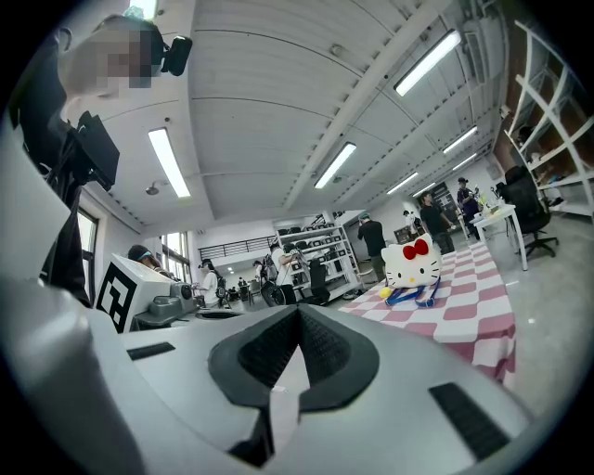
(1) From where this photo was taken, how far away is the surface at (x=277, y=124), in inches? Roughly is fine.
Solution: Its depth is about 66 in.
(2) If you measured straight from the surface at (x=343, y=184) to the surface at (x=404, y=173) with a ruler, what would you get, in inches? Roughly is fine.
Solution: I get 101 in.
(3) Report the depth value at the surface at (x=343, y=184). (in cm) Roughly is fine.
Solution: Somewhere near 391 cm.
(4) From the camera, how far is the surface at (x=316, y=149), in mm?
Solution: Approximately 2308 mm.
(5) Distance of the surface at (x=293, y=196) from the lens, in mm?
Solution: Its depth is about 3488 mm.
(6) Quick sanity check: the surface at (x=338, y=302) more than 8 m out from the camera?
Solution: No.
